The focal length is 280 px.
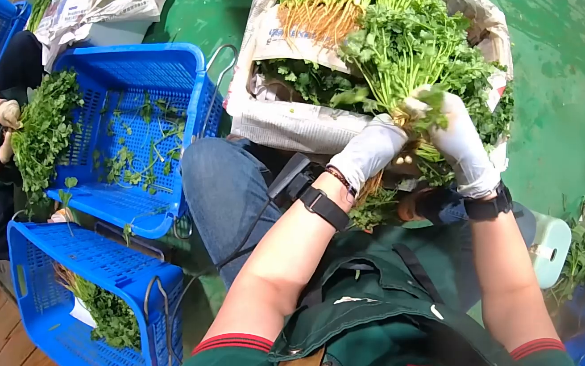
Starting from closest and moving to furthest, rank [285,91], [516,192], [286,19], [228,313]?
[228,313] → [286,19] → [285,91] → [516,192]

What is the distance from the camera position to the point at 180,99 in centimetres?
82.4

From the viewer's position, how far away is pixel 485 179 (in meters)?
0.25

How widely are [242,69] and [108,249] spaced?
0.62 m

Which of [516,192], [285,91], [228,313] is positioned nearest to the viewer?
[228,313]

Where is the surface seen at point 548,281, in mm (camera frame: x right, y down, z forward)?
(861, 347, 587)

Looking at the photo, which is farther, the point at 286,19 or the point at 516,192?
the point at 516,192

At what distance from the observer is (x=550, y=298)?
2.200 ft

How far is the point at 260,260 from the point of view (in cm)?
29.8

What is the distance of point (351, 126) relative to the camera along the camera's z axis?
1.565 ft

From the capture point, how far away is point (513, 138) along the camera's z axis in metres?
0.75

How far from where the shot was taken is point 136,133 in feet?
2.78

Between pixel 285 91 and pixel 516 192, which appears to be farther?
pixel 516 192

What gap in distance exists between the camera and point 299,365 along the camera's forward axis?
6.47 inches

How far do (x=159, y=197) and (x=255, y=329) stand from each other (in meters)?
0.73

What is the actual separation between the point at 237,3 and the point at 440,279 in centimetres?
102.5

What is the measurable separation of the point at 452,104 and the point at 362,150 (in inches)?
4.74

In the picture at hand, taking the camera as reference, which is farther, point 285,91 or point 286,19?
point 285,91

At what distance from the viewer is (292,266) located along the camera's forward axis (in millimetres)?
298

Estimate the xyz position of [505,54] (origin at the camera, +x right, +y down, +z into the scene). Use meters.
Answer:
(0.486, -0.312, 0.447)

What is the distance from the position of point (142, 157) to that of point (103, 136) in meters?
0.22

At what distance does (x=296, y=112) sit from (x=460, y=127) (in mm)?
299

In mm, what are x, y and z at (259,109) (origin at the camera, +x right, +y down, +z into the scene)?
(-63, -134, 494)
